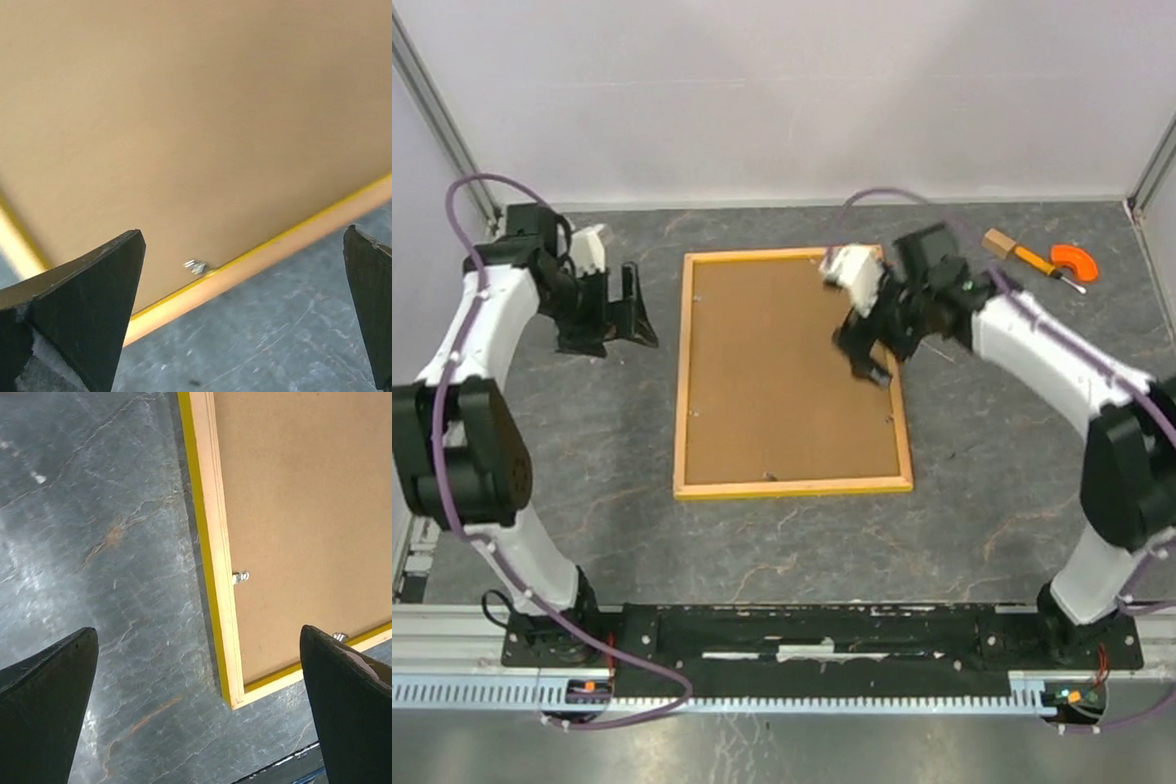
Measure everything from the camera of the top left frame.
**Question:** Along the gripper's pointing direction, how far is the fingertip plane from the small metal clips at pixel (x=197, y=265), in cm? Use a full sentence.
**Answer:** In the pointing direction, the distance still to close between the jaws and the small metal clips at pixel (x=197, y=265) is 4.8 cm.

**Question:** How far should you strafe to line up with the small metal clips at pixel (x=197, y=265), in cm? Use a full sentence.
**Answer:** The lateral move that lines the hand up with the small metal clips at pixel (x=197, y=265) is 3.6 cm left.

